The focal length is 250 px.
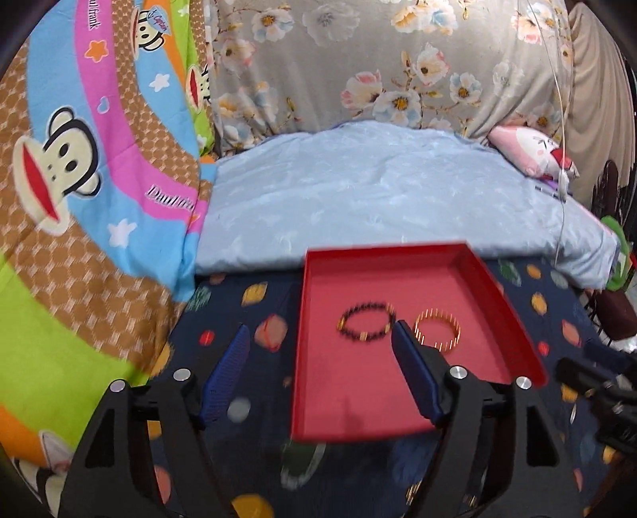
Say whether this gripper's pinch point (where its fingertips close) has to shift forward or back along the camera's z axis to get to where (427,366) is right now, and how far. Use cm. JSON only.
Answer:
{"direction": "back", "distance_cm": 5.5}

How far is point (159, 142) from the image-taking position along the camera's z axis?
45.3cm

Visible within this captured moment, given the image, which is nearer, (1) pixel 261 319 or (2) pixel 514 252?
(1) pixel 261 319

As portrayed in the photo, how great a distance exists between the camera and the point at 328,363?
0.804 feet

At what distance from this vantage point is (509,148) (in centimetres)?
71.5

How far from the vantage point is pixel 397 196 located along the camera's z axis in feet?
1.562

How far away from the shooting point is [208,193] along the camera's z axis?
0.526 metres

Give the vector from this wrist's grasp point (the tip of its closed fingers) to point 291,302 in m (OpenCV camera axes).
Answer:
(-0.037, 0.024, 0.193)

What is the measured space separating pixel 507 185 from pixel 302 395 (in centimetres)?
77.5

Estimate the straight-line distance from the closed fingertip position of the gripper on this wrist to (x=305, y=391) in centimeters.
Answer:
13.1

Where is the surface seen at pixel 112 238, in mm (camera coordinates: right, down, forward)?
(-336, -32, 295)

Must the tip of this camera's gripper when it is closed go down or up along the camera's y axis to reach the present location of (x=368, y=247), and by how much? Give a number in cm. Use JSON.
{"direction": "up", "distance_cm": 4.9}

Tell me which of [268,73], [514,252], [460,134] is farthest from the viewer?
[460,134]

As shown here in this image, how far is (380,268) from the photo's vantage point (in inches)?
13.57

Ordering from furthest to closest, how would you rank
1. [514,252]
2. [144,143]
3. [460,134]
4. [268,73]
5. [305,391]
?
[460,134], [268,73], [144,143], [514,252], [305,391]

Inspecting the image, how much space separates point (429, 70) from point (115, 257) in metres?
1.174

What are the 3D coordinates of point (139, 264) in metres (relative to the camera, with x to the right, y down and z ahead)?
(-0.273, 0.009, 0.301)

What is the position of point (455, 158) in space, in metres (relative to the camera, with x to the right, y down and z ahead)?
(0.499, -0.364, 0.743)

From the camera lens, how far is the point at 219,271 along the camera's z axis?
1.188 feet

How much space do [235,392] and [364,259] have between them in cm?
23.7

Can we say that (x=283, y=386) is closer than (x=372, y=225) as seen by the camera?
Yes

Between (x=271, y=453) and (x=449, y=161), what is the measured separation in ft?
2.935

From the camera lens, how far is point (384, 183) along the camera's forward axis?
0.533 metres

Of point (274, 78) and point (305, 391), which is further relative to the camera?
point (274, 78)

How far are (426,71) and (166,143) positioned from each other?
0.984 metres

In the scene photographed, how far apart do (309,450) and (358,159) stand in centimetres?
72.9

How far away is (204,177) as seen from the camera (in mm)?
576
